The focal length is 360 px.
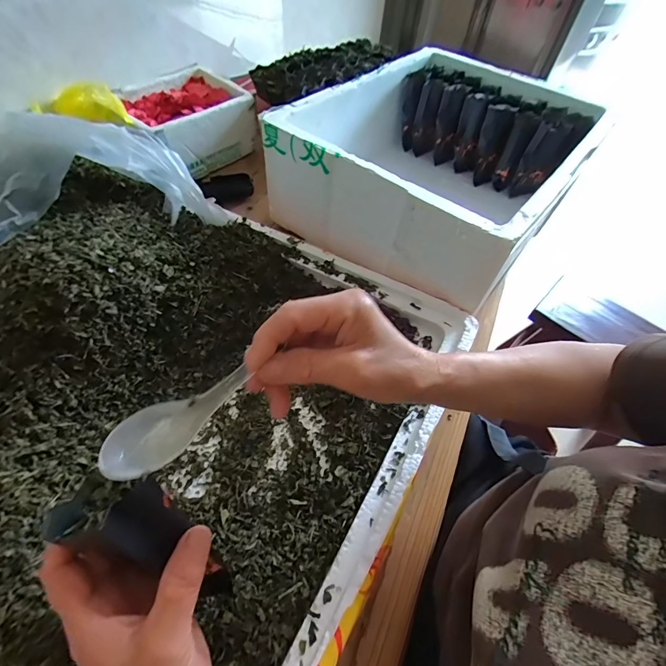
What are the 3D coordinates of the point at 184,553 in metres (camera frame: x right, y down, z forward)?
(-0.085, 0.126, 0.206)

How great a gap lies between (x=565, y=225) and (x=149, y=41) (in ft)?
4.145

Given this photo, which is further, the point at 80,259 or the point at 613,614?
the point at 80,259

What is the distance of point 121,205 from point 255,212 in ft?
0.727

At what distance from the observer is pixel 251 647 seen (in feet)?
0.846

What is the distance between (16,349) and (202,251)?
0.205 m

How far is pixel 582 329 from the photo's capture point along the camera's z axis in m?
0.762

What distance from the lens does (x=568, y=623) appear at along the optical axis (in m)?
0.185

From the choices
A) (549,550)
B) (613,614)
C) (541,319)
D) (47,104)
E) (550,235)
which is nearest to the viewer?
(613,614)

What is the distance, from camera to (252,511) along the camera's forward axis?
1.097 ft

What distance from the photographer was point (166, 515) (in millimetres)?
209

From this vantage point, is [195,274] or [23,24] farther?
[23,24]

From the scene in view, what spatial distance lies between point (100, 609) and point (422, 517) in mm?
273

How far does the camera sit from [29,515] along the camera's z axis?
279mm

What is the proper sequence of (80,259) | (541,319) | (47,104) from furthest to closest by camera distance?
(541,319), (47,104), (80,259)

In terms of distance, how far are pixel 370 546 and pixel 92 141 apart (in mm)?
543

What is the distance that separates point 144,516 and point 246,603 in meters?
0.131

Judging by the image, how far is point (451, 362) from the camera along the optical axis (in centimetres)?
25.5

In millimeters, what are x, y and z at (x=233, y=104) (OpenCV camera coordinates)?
(-176, -403, 638)

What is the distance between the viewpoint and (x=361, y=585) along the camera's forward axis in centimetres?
27.9

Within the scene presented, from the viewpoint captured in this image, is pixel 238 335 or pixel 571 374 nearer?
pixel 571 374

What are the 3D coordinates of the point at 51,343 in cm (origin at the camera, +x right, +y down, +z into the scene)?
(-24.9, 0.9, 31.9)

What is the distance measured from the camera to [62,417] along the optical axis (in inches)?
12.98
